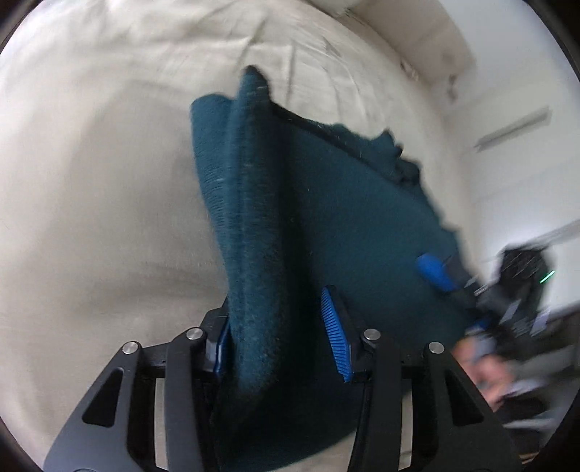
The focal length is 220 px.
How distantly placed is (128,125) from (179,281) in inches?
5.60

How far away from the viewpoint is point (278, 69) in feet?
0.937

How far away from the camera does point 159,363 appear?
62 mm

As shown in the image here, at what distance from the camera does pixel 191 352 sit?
66 millimetres

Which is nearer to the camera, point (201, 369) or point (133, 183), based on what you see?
point (201, 369)

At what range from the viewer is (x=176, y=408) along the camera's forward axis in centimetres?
4.2

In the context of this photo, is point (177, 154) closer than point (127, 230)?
No

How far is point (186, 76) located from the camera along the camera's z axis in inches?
7.33

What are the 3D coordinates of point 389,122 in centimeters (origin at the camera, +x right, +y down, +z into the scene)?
(29.0, -31.0, 51.1)

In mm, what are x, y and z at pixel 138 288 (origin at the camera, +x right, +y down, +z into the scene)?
(-100, 36, 126)

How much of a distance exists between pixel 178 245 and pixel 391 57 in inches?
70.61

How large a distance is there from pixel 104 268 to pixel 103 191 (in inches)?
2.26

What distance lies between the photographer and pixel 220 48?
226 millimetres

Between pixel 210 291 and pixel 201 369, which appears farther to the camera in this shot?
pixel 210 291

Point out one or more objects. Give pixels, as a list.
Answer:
- cream bed sheet (91,182)
- dark teal knitted garment (344,203)

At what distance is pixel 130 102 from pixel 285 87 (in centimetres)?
22.1

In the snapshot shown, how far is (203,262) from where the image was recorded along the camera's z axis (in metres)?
0.161

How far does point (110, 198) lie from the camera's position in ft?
0.417
